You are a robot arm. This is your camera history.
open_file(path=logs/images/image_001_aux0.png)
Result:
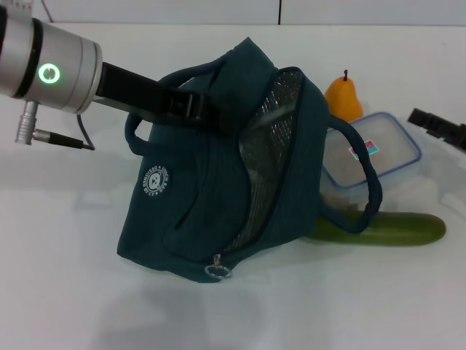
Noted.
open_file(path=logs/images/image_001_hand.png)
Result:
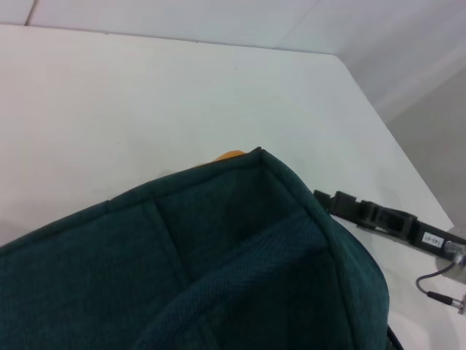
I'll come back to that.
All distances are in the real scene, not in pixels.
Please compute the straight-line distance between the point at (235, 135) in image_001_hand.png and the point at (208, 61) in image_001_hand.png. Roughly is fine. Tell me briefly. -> It comes to 11 centimeters.
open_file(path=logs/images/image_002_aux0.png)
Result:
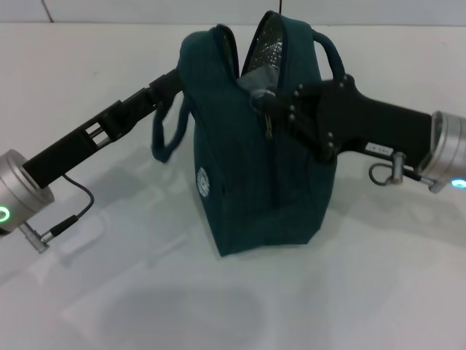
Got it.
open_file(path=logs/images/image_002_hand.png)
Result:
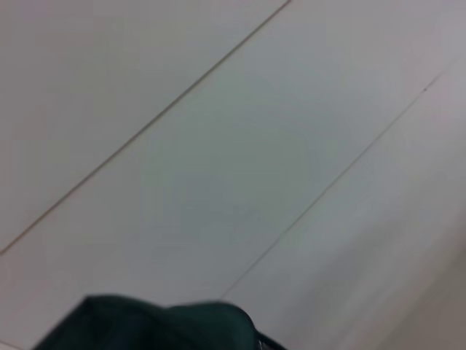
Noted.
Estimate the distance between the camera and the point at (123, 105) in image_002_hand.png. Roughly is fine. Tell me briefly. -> About 44 centimeters.
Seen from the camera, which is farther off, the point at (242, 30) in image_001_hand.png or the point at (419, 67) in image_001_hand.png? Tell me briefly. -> My answer is the point at (419, 67) in image_001_hand.png.
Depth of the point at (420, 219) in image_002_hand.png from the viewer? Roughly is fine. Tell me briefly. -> Roughly 119 centimeters from the viewpoint.
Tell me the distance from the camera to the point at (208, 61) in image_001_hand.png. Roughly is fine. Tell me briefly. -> About 57 centimeters.
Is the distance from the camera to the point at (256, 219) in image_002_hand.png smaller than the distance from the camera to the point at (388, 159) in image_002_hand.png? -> yep
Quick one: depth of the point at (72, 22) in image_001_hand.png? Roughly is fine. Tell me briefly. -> Around 44 centimeters.
